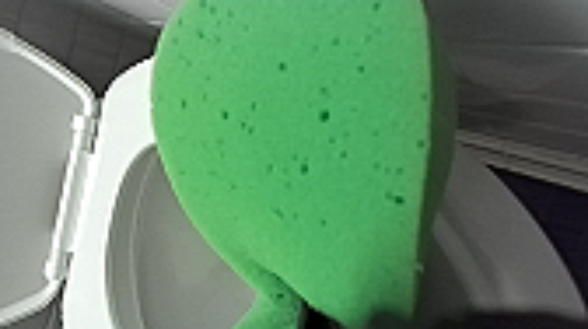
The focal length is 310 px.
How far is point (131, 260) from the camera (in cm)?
38.6
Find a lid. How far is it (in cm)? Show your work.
Pixel: (47, 106)
Edges: (47, 57), (47, 302)
Apparent size = 302 - 57 = 245 px
Actual size ~ 29.5 cm
Depth = focal length * actual size / apparent size = 310 * 29.5 / 245 = 37.3 cm
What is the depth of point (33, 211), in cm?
36.2
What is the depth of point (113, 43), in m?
0.659
